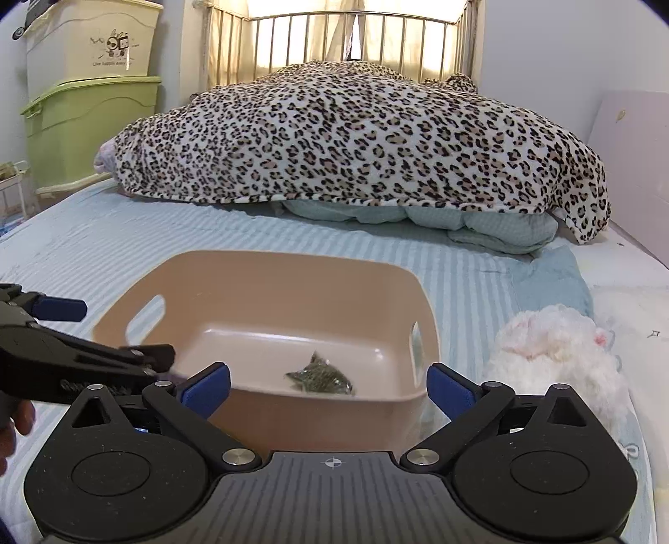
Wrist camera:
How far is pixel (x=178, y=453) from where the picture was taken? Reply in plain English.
Roughly 5.4 centimetres from the viewpoint.
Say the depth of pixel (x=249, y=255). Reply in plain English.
35.5 centimetres.
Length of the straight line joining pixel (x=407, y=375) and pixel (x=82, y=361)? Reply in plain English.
Best guess: 27.8 centimetres.
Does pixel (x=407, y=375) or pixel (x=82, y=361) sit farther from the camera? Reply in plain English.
The more distant is pixel (x=407, y=375).
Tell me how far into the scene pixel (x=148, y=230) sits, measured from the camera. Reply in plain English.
That's 63.4 centimetres.
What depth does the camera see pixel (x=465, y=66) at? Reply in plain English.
It's 107.3 centimetres away.
